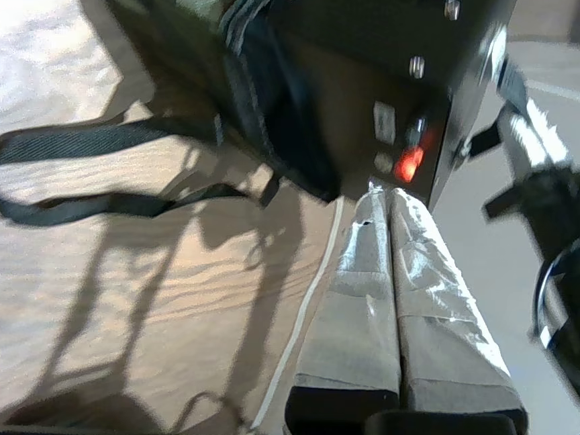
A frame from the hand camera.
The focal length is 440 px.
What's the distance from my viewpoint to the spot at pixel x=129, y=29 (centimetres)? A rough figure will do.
42 cm
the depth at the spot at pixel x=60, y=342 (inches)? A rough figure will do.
19 in
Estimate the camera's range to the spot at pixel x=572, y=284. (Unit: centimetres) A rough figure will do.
33 cm
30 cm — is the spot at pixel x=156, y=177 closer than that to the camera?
no
